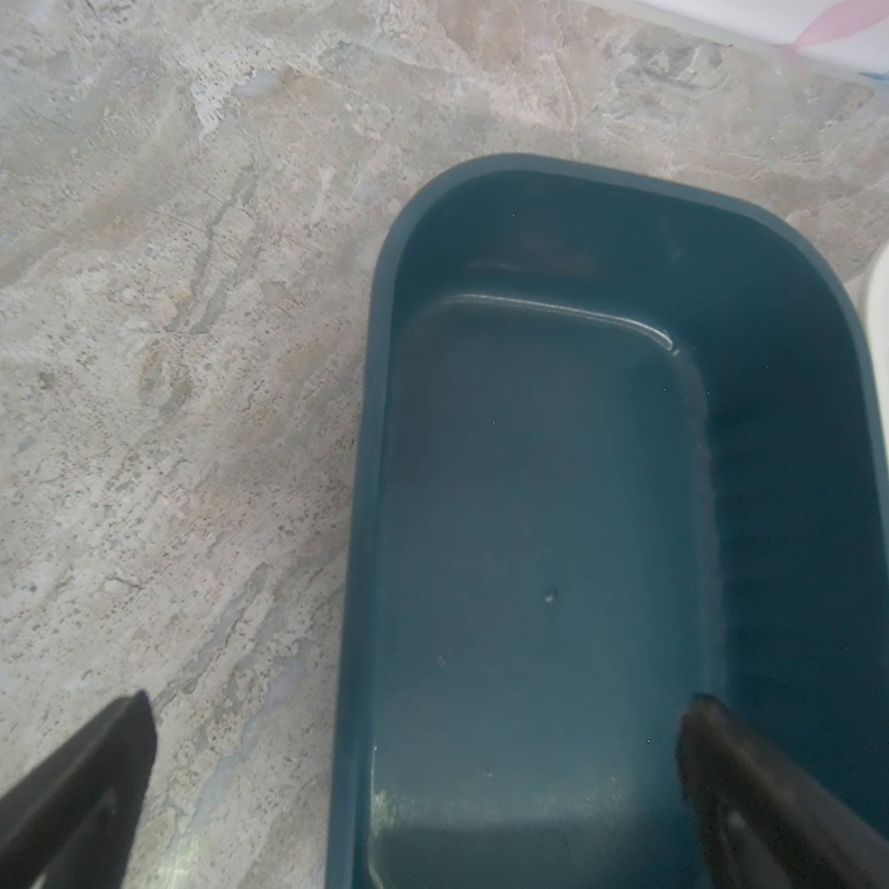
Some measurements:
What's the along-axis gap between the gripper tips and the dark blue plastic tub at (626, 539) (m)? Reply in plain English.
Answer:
Roughly 0.108 m ahead of the tips.
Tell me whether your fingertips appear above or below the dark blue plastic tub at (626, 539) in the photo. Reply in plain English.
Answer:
The fingertips appear below the dark blue plastic tub at (626, 539) in the photo.
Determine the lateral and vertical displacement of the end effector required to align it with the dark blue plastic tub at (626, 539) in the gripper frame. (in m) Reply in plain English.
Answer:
Move the gripper 0.084 m right and 0.051 m down.
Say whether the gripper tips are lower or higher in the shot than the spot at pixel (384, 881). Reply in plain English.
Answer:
In the shot, the gripper tips appear higher than the spot at pixel (384, 881).
